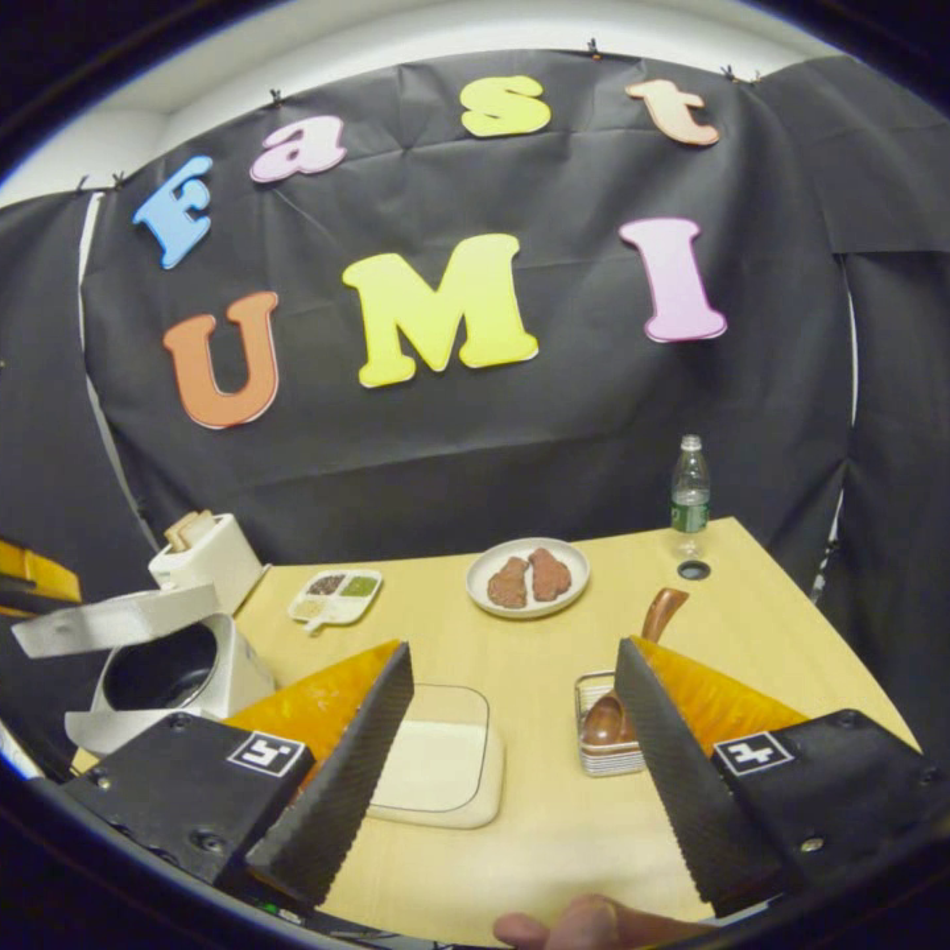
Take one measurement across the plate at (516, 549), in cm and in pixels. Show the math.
True size ≈ 20.2 cm
Edge pixels: (466, 577), (587, 577)
Apparent size = 587 - 466 = 121 px
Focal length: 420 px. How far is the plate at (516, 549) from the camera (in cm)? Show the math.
Distance from the camera = focal length * true size / apparent size = 420 * 20.2 / 121 = 70.1 cm
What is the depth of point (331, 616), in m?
0.632
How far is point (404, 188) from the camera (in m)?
0.673
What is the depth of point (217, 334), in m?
0.721
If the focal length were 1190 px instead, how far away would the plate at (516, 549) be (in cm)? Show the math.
Distance from the camera = focal length * true size / apparent size = 1190 * 20.2 / 121 = 198.7 cm
